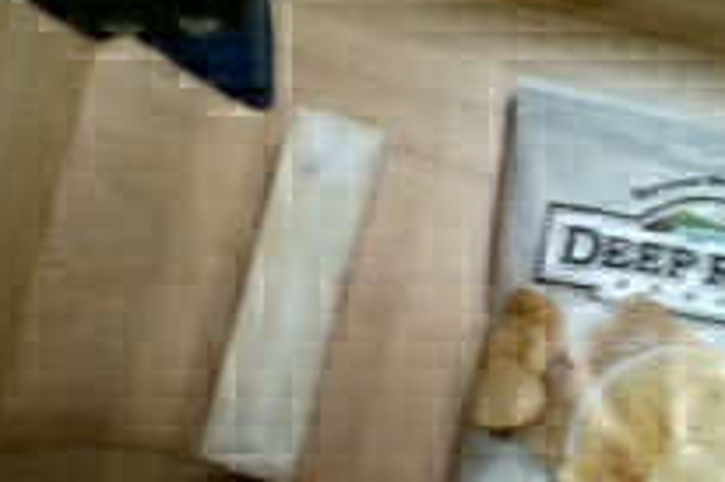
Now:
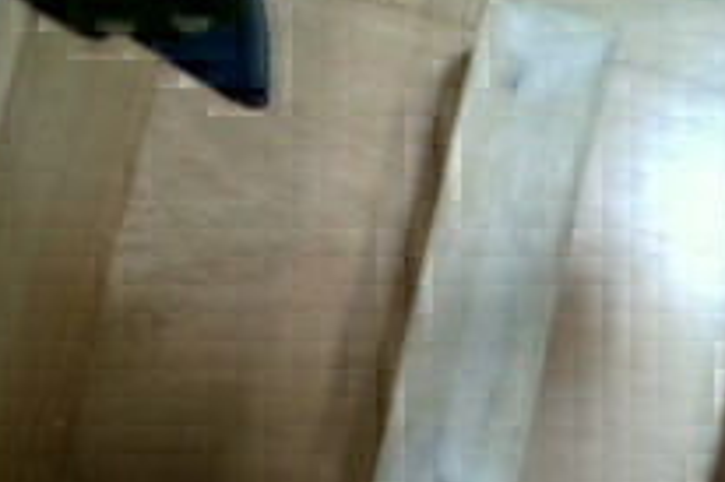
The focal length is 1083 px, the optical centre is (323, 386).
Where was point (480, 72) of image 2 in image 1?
[286, 161]
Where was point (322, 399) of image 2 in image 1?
[181, 381]
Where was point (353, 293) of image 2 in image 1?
[208, 306]
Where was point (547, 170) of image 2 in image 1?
[333, 233]
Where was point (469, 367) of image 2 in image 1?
[271, 367]
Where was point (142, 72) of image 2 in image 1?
[61, 138]
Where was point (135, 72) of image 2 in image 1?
[54, 140]
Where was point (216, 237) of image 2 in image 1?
[111, 259]
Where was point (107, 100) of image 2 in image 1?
[30, 164]
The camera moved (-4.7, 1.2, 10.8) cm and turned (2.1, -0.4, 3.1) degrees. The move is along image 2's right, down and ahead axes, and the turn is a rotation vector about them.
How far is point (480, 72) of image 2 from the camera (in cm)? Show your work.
In image 1: (286, 161)
Lens distortion: small
With the camera's turn undone = (286, 161) rotated by (-2.1, 0.4, -3.1) degrees = (283, 204)
Parallax in x = 283 - 480 = -197 px
Pixels from centre = 283 - 323 = -40 px
Depth = (focal length * move right - pixels from centre * move ahead) / parallax = (1083 * (-4.7) - (-40) * 10.8) / (-197) = (-5090.1 - (-432)) / (-197) = -4658.1 / (-197) = 23.6 cm
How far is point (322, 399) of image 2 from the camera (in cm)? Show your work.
In image 1: (181, 381)
Lens distortion: small
With the camera's turn undone = (181, 381) rotated by (-2.1, 0.4, -3.1) degrees = (190, 428)
Parallax in x = 190 - 322 = -132 px
Pixels from centre = 190 - 323 = -133 px
Depth = (focal length * move right - pixels from centre * move ahead) / parallax = (1083 * (-4.7) - (-133) * 10.8) / (-132) = (-5090.1 - (-1436.4)) / (-132) = -3653.7 / (-132) = 27.7 cm
